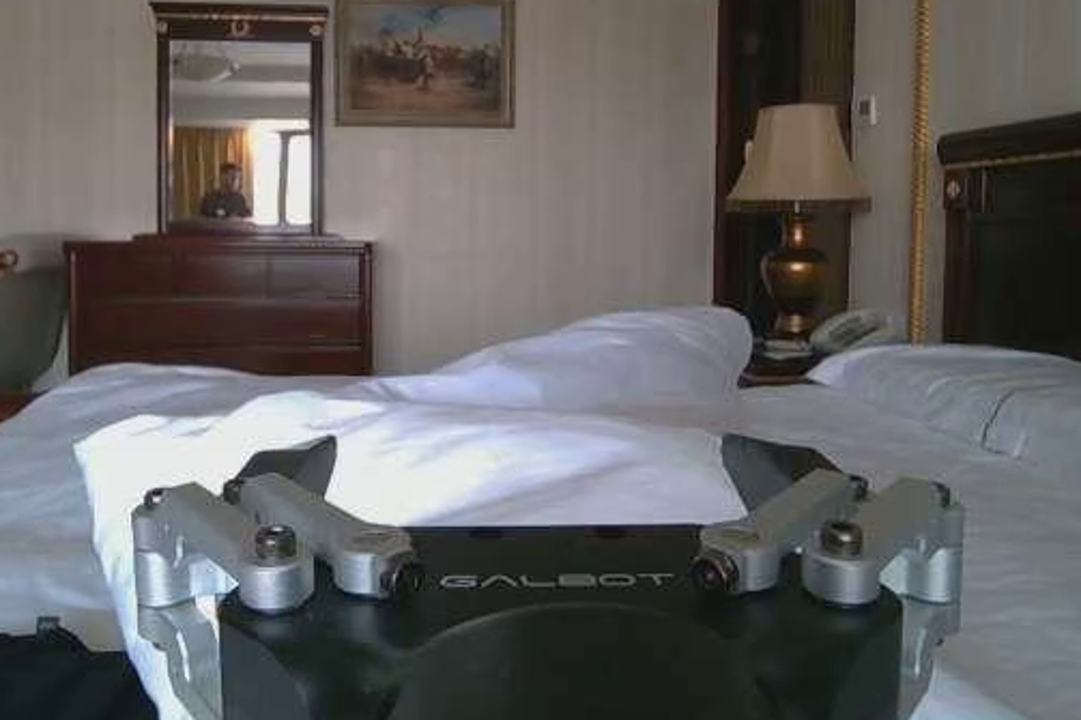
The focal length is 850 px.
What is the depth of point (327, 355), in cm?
325.1
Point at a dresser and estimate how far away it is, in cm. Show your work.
Position in the image: (274, 306)
Opposite edges: (69, 304), (370, 304)
Apparent size = 370 − 69 = 301 px
Actual size ≈ 111.5 cm
Depth = focal length × actual size / apparent size = 850 × 111.5 / 301 = 314.9 cm
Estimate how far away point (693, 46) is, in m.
3.824
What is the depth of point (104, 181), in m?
3.584
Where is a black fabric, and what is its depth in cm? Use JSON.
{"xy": [1, 697], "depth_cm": 47.9}
